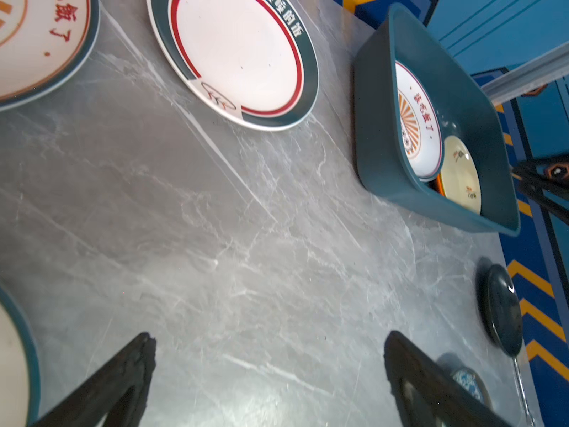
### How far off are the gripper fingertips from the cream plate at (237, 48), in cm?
Approximately 25.7 centimeters.

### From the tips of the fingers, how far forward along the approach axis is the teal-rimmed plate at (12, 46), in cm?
Around 11.6 centimeters forward.

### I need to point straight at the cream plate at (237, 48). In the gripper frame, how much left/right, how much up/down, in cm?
In the tool frame, pointing the fingers straight at the cream plate at (237, 48) calls for a shift of 3.0 centimeters to the left and 11.6 centimeters up.

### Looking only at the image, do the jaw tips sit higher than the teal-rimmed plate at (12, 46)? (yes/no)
No.

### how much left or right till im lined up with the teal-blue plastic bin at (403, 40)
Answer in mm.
Best guess: 200 millimeters to the right.

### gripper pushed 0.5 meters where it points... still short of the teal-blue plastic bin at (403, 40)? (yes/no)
No.

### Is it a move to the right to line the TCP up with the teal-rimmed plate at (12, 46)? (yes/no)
No.

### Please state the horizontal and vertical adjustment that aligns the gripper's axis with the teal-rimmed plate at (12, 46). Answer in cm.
Move 15.9 centimeters to the left and 10.6 centimeters up.

